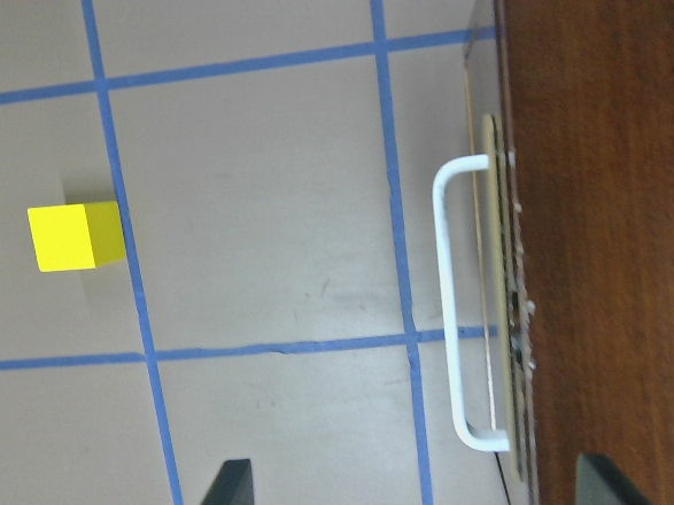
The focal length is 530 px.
Which direction, right or left, is a sideways-moving arm going if it passes over the white handle before the block @ (75, 235)?
(1) left (2) right
1
Going to the block @ (75, 235) after the white handle, would the gripper head left or right?
(1) right (2) left
2
